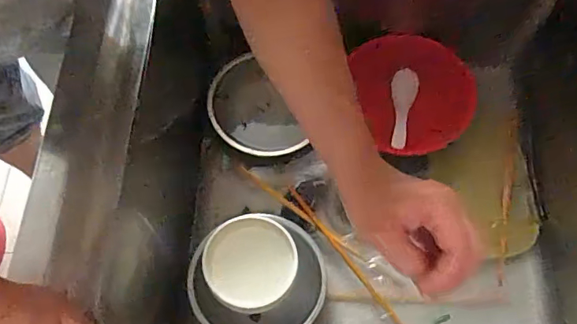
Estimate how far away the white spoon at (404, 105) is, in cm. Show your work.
Opposite edges: (402, 68), (402, 150)
Actual span across the view ~ 11.5 cm
Span in pixels = 150 - 68 = 82 px
Focal length ~ 490 px
Depth = focal length * actual span / span in pixels = 490 * 11.5 / 82 = 68.7 cm
